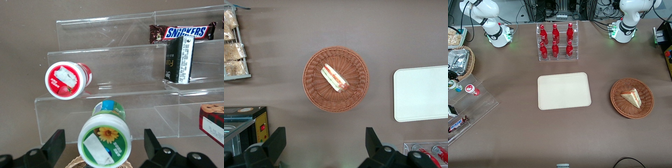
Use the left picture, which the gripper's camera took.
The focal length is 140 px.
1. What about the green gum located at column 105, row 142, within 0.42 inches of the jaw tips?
no
